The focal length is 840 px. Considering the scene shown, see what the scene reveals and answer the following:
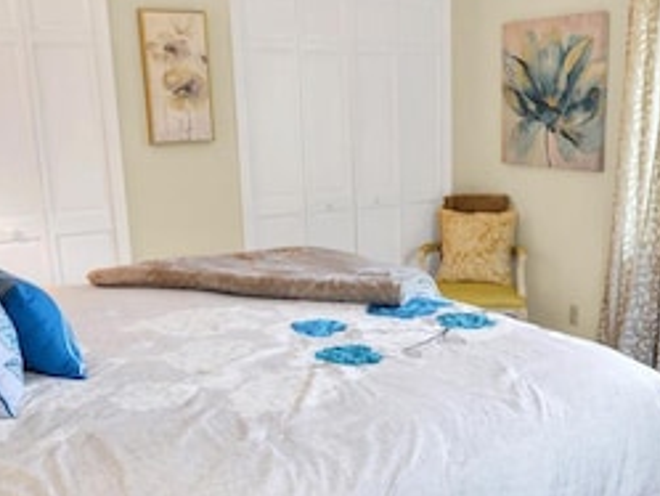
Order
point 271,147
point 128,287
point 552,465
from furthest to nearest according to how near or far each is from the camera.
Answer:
1. point 271,147
2. point 128,287
3. point 552,465

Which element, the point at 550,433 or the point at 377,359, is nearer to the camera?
the point at 550,433

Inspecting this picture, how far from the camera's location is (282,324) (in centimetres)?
265

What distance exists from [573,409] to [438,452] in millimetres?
390

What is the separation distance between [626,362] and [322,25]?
3108 millimetres

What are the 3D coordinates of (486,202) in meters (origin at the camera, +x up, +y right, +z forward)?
(0.27, 0.96, 5.03)

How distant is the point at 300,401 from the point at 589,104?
3024mm

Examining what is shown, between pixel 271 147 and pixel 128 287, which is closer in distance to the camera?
pixel 128 287

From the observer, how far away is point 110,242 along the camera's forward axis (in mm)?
4338

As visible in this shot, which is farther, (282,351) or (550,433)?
(282,351)

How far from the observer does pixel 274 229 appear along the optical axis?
4746 millimetres

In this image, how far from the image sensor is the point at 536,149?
15.5 ft

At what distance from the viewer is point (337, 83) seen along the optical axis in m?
4.85

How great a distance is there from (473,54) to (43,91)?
8.10 feet

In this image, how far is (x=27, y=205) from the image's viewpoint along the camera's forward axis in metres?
4.15

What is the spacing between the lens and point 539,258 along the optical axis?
190 inches

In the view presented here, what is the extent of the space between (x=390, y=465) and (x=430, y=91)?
12.5 feet

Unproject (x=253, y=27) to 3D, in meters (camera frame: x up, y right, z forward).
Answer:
(1.14, -0.37, 4.55)

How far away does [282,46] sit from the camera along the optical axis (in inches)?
183

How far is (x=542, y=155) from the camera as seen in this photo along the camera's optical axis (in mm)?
4696

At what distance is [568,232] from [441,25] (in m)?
1.49

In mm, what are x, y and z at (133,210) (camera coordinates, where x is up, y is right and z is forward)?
(172, -945, 4353)

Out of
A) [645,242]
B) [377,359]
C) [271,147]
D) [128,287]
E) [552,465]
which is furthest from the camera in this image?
[271,147]
